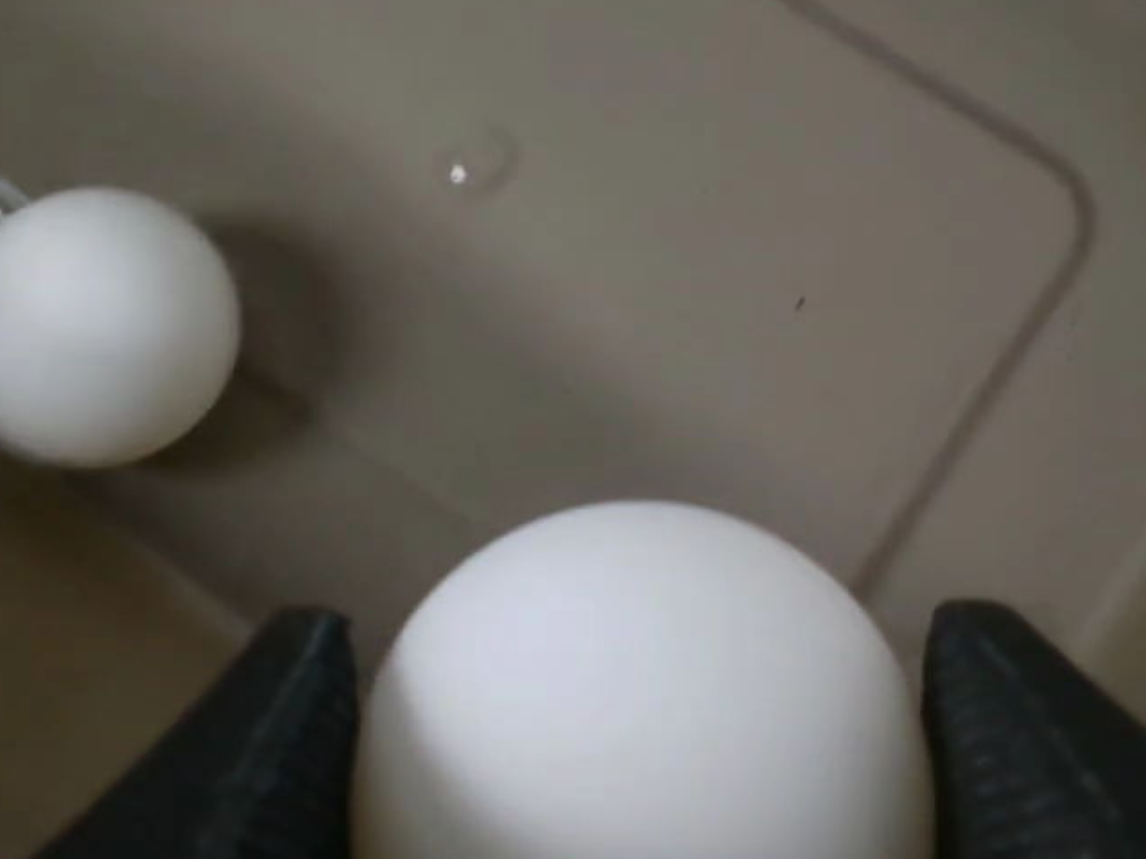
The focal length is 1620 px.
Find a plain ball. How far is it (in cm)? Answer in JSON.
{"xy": [646, 757], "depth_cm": 9.6}
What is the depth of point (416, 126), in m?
0.26
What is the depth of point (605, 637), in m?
0.10
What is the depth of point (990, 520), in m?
0.24
